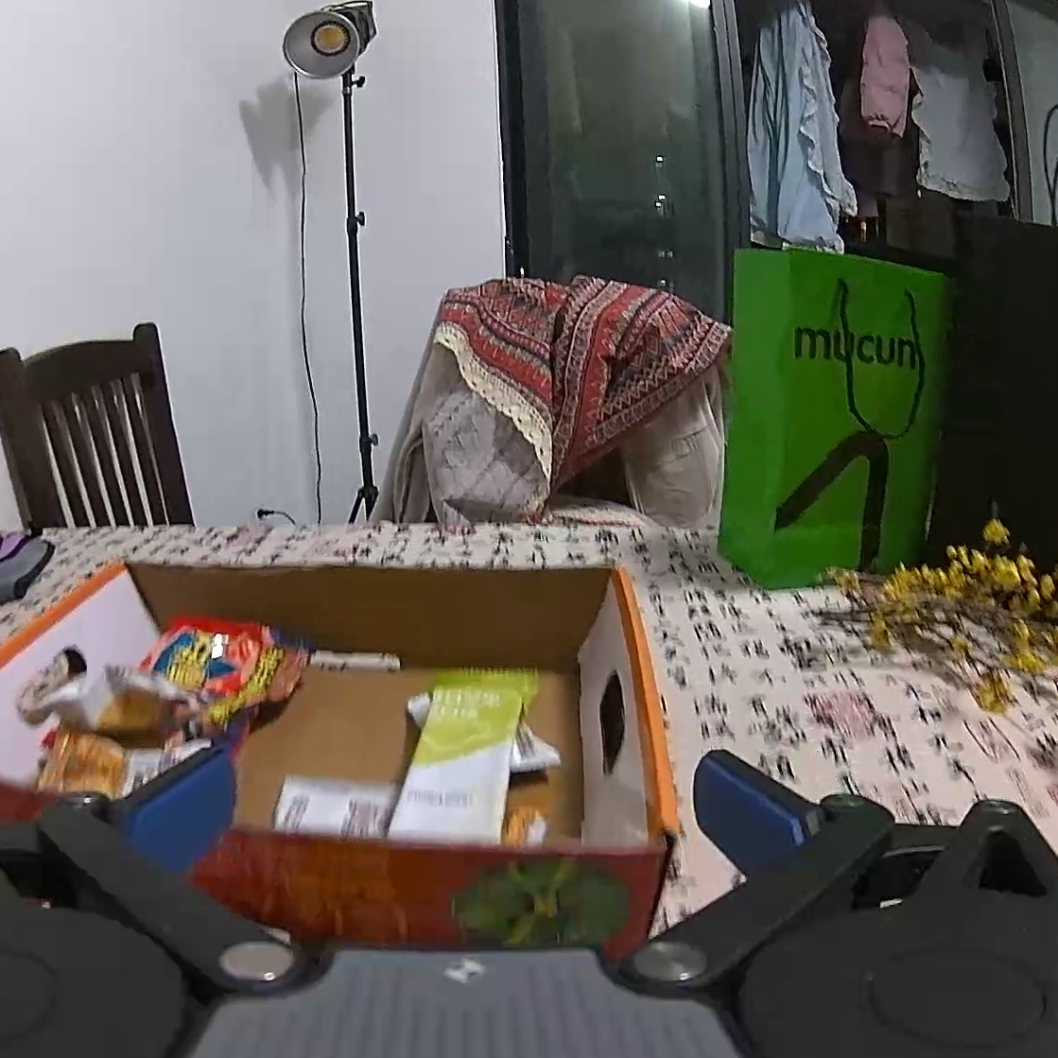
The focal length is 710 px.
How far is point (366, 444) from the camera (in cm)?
180.3
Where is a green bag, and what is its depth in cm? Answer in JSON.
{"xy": [833, 417], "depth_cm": 47.7}
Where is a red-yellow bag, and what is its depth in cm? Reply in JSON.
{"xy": [224, 663], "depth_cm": 39.9}
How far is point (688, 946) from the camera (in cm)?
5.9
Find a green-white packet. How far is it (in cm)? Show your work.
Pixel: (465, 747)
Edges: (416, 745), (511, 766)
Size in the image = √((511 - 416)² + (766 - 745)²) = 97 px
Physical size ≈ 4.4 cm
Distance from the camera = focal length × physical size / size in the image = 710 × 4.4 / 97 = 32.2 cm
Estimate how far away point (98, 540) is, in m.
0.707
